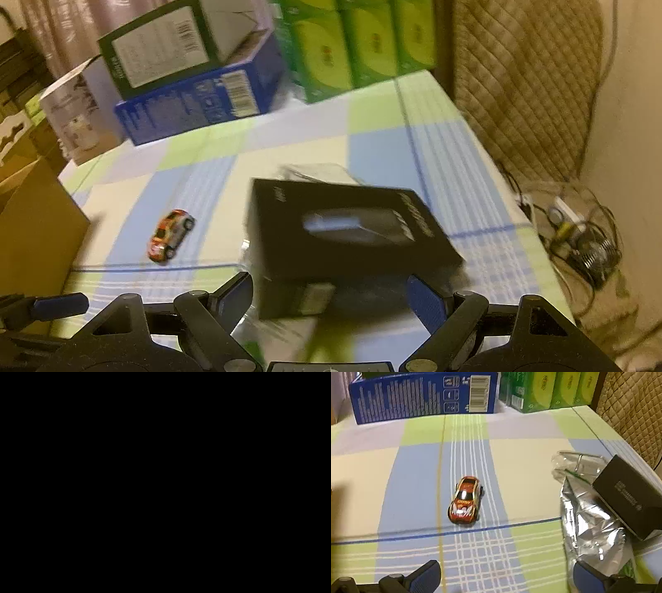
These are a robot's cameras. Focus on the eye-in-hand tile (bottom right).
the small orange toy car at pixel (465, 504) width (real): 1.2 inches
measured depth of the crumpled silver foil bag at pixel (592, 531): 8.8 inches
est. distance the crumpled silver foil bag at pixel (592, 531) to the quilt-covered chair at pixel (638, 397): 25.4 inches
